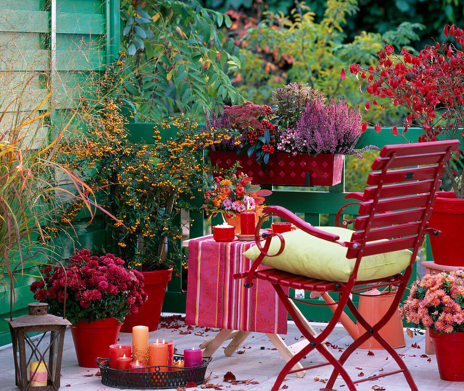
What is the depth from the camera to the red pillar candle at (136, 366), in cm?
491.1
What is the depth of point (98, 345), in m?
5.376
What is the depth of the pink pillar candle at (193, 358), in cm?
499.9
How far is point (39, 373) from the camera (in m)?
4.734
